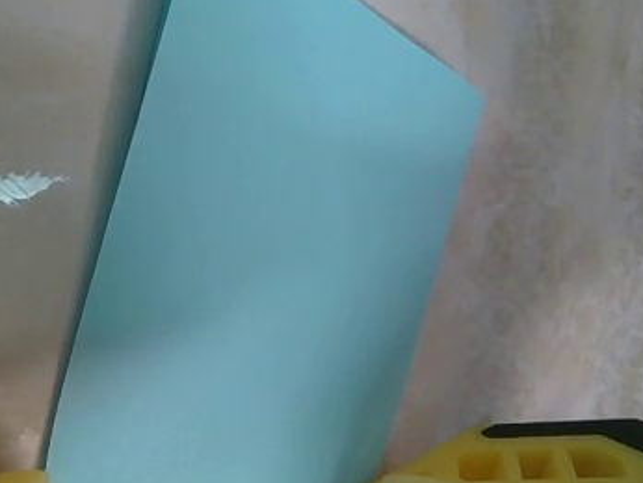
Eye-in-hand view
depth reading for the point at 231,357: 123 mm.
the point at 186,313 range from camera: 112 mm.
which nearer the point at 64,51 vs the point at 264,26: The point at 64,51.
